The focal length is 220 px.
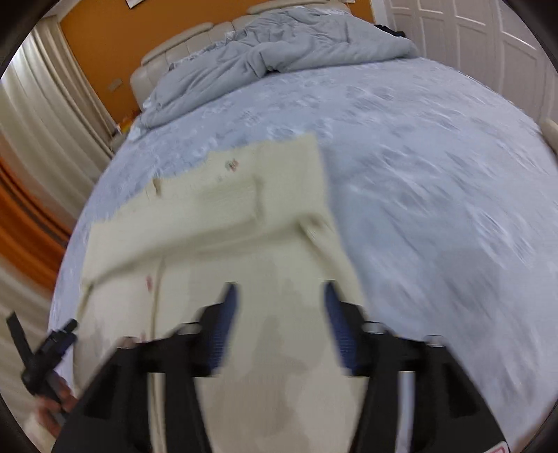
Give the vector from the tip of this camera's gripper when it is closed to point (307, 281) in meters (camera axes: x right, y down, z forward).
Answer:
(0.027, 0.011, 0.090)

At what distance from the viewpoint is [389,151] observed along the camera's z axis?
29.6 cm

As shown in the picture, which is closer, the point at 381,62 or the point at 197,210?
the point at 197,210

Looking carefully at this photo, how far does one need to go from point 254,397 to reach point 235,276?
0.133 meters

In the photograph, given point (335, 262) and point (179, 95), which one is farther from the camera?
point (179, 95)

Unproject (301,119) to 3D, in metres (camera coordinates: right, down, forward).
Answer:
(0.046, -0.250, 0.423)

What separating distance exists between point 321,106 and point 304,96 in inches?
4.34

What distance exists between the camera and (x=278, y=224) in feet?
0.845

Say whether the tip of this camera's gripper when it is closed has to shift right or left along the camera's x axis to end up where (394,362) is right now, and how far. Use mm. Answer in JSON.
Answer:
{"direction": "right", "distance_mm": 38}

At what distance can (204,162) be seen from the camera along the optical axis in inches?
16.69

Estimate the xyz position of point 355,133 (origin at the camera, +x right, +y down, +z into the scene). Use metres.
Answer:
(0.137, -0.184, 0.345)

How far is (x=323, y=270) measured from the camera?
21.7cm

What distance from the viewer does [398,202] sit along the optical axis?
0.241 metres

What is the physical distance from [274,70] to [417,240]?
3.281ft

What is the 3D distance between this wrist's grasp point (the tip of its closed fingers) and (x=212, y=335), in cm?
6.0

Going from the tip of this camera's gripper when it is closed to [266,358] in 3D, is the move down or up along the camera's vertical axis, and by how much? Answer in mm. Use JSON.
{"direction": "down", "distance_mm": 79}

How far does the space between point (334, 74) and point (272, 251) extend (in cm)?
69.9

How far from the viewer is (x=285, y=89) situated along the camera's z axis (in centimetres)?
58.0

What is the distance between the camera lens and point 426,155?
27.1cm

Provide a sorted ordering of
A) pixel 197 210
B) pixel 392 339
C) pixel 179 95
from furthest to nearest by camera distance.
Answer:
pixel 179 95 → pixel 197 210 → pixel 392 339

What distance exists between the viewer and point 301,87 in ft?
1.831

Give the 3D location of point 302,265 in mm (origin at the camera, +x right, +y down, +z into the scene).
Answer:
(24, 33, 229)

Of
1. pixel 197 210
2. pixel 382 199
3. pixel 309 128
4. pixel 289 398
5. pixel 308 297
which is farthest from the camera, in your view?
pixel 309 128

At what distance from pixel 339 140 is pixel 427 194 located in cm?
18.0

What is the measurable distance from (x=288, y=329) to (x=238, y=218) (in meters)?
0.157

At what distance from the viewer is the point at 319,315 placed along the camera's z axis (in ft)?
0.647

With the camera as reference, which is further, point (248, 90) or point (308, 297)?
point (248, 90)
